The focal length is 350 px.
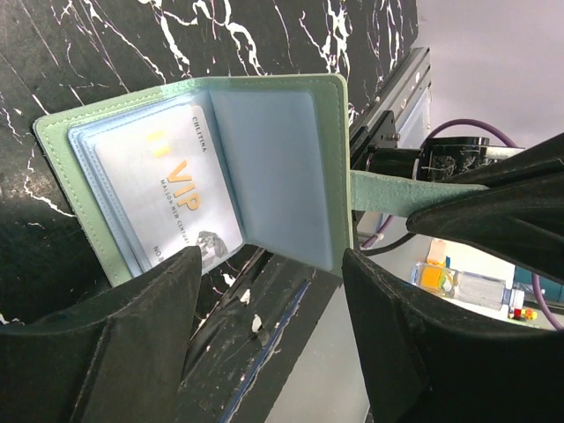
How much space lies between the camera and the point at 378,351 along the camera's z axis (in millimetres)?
98

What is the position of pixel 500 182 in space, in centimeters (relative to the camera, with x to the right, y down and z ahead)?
(8.9, -1.2, 13.4)

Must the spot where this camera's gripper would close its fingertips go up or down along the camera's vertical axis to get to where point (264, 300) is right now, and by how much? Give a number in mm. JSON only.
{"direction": "down", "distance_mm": 53}

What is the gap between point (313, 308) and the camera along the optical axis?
351 millimetres

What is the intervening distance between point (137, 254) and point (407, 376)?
134mm

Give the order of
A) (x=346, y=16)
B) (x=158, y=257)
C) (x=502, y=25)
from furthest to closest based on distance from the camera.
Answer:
(x=502, y=25)
(x=346, y=16)
(x=158, y=257)

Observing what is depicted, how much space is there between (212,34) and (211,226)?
114mm

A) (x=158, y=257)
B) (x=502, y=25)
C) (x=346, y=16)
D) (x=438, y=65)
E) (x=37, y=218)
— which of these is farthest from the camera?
(x=438, y=65)

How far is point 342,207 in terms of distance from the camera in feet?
0.524

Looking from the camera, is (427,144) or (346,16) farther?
(427,144)

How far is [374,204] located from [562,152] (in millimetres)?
70

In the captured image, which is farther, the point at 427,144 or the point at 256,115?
the point at 427,144

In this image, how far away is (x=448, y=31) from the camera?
511mm

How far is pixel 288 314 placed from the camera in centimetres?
31.4

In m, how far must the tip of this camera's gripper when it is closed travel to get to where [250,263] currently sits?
0.115

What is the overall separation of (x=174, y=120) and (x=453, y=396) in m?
0.157

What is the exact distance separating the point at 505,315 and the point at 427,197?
23.20 inches

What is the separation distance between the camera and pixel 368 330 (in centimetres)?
10.8

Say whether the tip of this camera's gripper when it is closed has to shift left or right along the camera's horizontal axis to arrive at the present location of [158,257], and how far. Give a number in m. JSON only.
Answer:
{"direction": "left", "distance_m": 0.058}

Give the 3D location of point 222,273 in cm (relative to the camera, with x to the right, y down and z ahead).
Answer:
(-3.6, 4.0, 23.6)

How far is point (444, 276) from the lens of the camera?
67.8 cm

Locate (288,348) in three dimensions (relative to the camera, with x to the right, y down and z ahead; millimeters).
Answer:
(12, 124, 319)

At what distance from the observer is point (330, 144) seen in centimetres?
14.5

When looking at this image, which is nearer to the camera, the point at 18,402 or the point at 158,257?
the point at 18,402

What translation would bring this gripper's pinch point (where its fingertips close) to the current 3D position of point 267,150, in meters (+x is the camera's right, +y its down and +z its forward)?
(-0.002, -0.050, 0.022)

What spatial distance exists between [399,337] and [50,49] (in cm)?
16.4

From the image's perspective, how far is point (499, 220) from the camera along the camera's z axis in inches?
5.42
